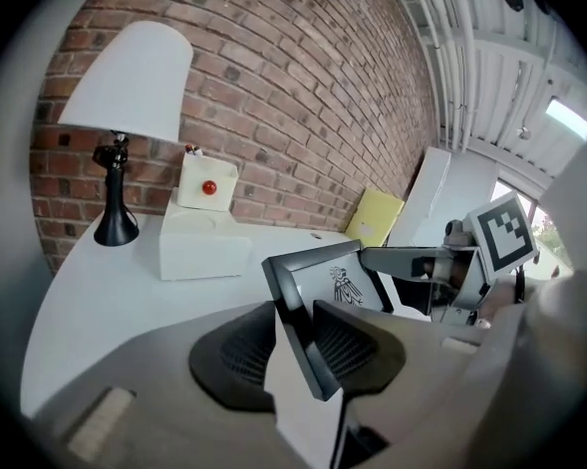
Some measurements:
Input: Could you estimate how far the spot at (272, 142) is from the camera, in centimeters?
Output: about 41.4 cm
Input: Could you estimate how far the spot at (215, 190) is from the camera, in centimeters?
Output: about 27.7 cm
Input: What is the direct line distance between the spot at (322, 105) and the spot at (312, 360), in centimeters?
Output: about 65.1 cm
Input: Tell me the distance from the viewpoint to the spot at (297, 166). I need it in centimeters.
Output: about 51.1 cm
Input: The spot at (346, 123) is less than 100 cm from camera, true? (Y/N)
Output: Y
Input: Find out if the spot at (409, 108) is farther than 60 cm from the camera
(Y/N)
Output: Y
